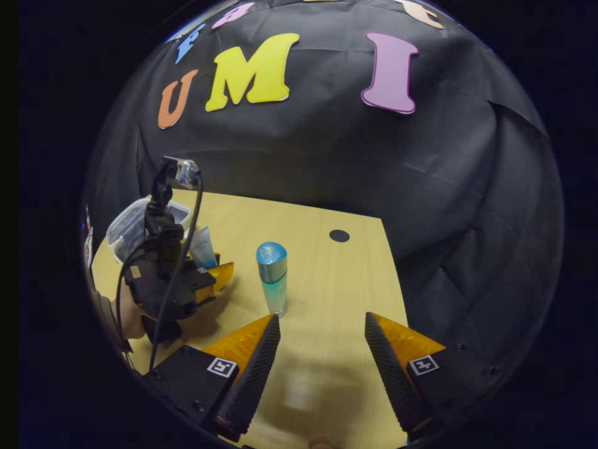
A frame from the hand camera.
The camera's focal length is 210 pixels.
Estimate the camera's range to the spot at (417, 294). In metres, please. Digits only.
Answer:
0.944
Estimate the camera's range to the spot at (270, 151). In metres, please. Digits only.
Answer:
0.651
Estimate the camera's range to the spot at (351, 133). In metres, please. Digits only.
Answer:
0.583
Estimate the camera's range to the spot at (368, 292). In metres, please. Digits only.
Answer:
0.391
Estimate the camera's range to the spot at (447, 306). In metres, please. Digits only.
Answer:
0.753
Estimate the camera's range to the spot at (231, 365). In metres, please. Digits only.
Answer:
0.067
